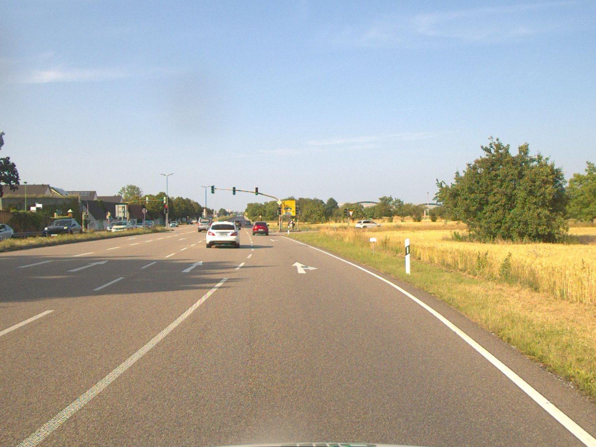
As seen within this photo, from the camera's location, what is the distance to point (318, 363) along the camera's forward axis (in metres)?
6.59

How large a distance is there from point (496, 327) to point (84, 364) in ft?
18.5

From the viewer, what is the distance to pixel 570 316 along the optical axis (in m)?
9.79

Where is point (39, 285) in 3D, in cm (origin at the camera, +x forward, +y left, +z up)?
(1384, 595, -136)

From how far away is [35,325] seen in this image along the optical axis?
873 centimetres

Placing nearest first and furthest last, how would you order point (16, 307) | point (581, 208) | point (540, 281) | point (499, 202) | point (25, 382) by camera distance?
1. point (25, 382)
2. point (16, 307)
3. point (540, 281)
4. point (499, 202)
5. point (581, 208)

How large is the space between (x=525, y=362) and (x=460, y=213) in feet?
92.8

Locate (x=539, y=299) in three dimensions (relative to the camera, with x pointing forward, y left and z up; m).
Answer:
(12.69, -5.07, -1.52)

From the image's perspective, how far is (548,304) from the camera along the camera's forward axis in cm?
1178

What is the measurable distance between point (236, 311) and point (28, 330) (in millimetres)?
3262

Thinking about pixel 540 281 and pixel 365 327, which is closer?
pixel 365 327

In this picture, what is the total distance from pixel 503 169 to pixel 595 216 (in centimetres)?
4989

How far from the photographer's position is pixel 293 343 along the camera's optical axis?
764 cm

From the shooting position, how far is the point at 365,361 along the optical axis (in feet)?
21.9

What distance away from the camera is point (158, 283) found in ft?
48.2

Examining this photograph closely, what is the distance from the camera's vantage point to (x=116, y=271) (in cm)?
1792

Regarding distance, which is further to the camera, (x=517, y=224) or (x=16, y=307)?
(x=517, y=224)

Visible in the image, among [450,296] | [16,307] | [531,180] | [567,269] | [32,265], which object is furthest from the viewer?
[531,180]

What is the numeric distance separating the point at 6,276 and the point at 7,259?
7120 mm

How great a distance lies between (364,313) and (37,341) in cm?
515

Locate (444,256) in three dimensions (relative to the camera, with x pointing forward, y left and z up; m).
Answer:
(22.17, -5.41, -1.15)

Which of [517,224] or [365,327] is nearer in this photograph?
[365,327]

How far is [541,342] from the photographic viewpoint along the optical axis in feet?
25.5
